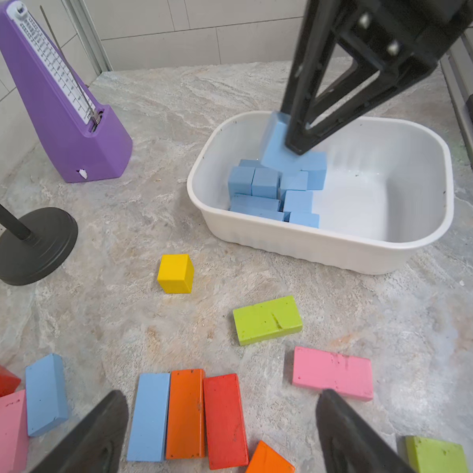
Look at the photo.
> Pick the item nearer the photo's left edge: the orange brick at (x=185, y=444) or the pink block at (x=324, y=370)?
the orange brick
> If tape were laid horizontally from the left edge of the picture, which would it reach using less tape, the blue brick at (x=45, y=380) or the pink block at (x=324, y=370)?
the blue brick
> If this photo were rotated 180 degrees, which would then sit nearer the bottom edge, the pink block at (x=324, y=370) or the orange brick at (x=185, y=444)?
the pink block
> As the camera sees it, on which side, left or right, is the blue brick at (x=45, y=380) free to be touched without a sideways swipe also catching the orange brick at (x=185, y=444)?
left
